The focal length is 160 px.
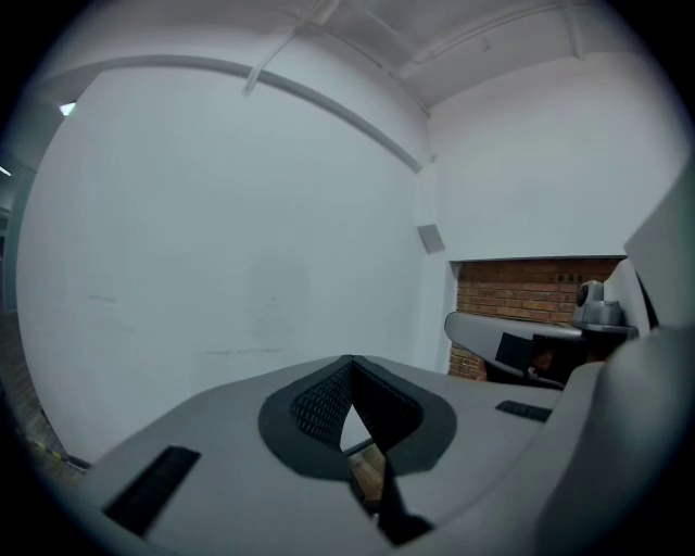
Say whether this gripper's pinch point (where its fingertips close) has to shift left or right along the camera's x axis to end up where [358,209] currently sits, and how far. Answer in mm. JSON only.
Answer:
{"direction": "right", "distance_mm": 42}

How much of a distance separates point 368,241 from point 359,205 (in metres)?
0.19

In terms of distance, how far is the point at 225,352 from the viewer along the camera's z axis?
0.47 metres

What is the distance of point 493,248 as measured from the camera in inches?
32.68

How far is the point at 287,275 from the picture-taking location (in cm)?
59.7

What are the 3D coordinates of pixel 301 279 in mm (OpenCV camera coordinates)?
(-187, 12, 630)

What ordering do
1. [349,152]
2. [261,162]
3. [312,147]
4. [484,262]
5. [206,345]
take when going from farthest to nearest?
1. [484,262]
2. [349,152]
3. [312,147]
4. [261,162]
5. [206,345]

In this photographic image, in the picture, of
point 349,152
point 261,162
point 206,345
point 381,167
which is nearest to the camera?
point 206,345

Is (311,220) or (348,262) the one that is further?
(348,262)

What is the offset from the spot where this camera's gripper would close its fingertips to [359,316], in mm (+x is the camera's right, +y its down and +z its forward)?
(47, 146, 693)

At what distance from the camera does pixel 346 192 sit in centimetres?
74.4

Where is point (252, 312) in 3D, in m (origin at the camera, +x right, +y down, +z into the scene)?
(-0.341, 0.126, 0.525)

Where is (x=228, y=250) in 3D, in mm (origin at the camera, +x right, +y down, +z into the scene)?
(-403, -88, 475)

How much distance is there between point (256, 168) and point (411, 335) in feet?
4.16

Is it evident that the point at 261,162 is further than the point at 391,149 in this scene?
No

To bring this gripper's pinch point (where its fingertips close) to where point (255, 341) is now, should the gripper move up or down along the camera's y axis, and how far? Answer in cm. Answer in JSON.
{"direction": "down", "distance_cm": 18.4}

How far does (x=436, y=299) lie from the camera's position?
1.08 metres

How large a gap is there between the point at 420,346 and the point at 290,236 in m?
1.13

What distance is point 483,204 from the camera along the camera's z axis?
34.45 inches

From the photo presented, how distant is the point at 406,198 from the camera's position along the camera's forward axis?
1.03 meters

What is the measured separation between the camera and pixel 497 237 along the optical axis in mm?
808

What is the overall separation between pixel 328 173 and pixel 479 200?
1020 mm

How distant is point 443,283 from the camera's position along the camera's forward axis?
3.460ft

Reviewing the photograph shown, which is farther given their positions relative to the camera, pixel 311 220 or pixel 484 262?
pixel 484 262

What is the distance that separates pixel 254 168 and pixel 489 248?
1.32 metres

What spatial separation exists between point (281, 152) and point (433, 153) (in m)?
1.35

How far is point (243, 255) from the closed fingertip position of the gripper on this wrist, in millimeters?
555
